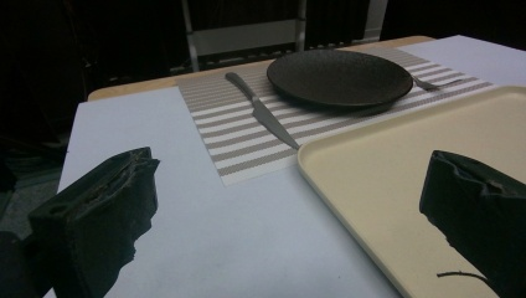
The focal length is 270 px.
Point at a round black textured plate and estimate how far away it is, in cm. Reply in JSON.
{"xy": [328, 77], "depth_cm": 42.2}
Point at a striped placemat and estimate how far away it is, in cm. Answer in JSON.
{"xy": [247, 152], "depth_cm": 28.8}
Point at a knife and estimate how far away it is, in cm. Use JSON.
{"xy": [262, 113], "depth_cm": 34.8}
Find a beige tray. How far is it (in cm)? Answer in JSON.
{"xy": [364, 164], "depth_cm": 26.5}
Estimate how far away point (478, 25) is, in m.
1.07
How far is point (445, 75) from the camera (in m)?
0.45
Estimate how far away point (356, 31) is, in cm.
263.4
